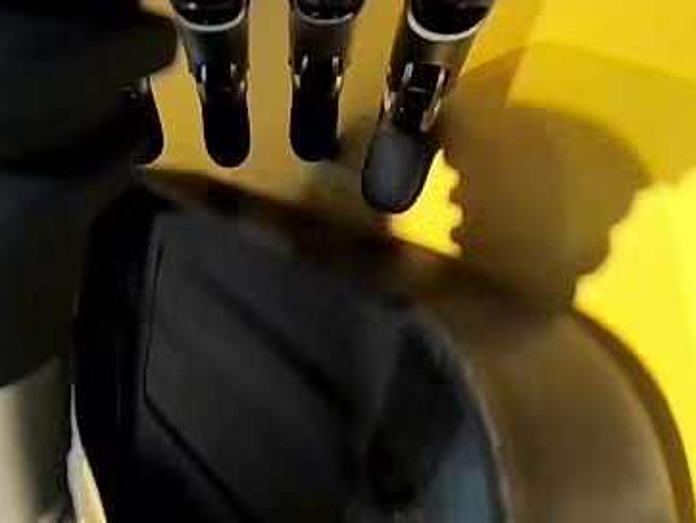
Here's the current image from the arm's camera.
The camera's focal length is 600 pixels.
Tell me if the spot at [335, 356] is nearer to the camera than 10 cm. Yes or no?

no

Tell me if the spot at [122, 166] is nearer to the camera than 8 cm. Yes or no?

yes

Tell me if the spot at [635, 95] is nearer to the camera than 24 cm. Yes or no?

yes

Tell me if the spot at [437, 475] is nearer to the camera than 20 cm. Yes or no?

yes

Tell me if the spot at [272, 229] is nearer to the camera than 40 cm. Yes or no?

yes

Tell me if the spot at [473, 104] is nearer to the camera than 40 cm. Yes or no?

yes

